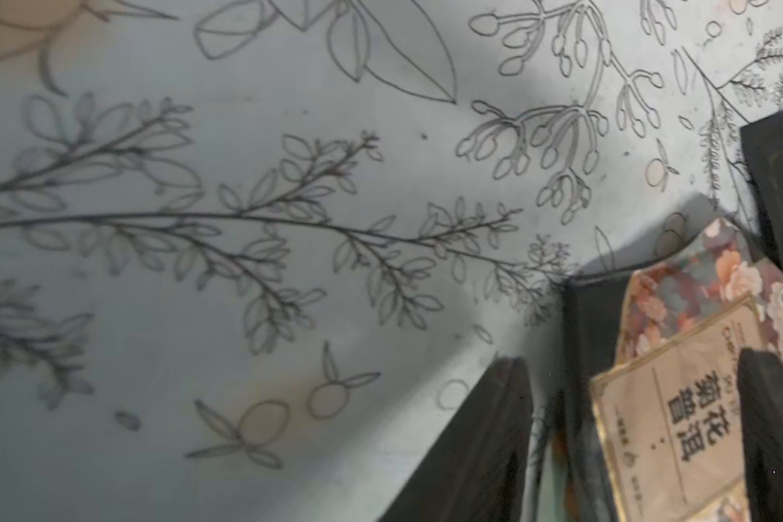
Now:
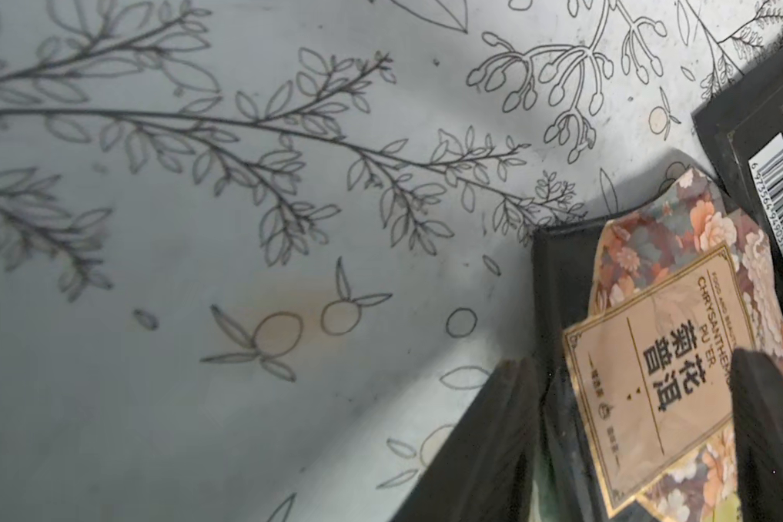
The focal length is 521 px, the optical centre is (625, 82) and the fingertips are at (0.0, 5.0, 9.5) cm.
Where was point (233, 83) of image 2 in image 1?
[215, 176]
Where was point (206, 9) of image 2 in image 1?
[187, 105]
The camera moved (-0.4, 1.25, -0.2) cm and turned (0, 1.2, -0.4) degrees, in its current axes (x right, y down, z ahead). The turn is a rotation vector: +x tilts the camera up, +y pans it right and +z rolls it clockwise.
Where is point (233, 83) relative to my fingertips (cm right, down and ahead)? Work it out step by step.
In image 1: (215, 176)
Lens distortion: small
Corrected for the turn = (215, 176) rotated by (0, -1.2, 0.4) degrees = (196, 175)
Disparity in y = 175 - 83 = 92 px
Pixels from centre = 175 - 82 = 93 px
Depth = (focal length · move down - pixels from centre · move ahead) / disparity = (521 · 1.25 - 93 · (-0.2)) / 92 = (651.25 - (-18.6)) / 92 = 669.85 / 92 = 7.3 cm
Right of the camera = (x - centre x) · depth / focal length = (233 - 625) · 7.3 / 521 = -5.5 cm
Down from the camera = (y - centre y) · depth / focal length = (83 - 82) · 7.3 / 521 = 0.0 cm
From the fingertips = (right, down, depth) - fingertips = (-5.5, 0.0, 7.3) - (0.0, 5.0, 9.5) = (-5.5, -5.0, -2.2) cm
Between the fingers? no
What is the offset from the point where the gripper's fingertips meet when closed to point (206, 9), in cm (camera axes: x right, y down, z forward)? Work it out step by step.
In image 1: (187, 105)
Lens distortion: small
Corrected for the turn = (187, 105) rotated by (0, -1.2, 0.4) degrees = (168, 102)
Disparity in y = 102 - 9 = 93 px
Pixels from centre = 102 - 82 = 20 px
Depth = (focal length · move down - pixels from centre · move ahead) / disparity = (521 · 1.25 - 20 · (-0.2)) / 93 = (651.25 - (-4)) / 93 = 655.25 / 93 = 7.0 cm
Right of the camera = (x - centre x) · depth / focal length = (206 - 625) · 7.0 / 521 = -5.6 cm
Down from the camera = (y - centre y) · depth / focal length = (9 - 82) · 7.0 / 521 = -1.0 cm
From the fingertips = (right, down, depth) - fingertips = (-5.6, -1.0, 7.0) - (0.0, 5.0, 9.5) = (-5.6, -6.0, -2.5) cm
Between the fingers? no
